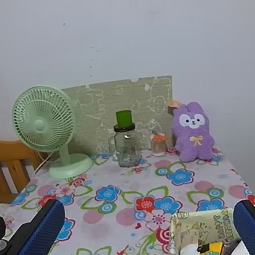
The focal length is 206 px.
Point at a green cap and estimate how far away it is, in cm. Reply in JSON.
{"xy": [124, 118], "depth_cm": 66.8}
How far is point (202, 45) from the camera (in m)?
0.706
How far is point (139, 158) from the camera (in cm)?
72.7
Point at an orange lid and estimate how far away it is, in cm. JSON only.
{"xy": [159, 137], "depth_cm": 73.3}
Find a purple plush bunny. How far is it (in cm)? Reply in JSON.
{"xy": [193, 132], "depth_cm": 69.6}
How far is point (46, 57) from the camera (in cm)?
69.9
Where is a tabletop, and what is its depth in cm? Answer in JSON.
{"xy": [123, 210], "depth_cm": 49.3}
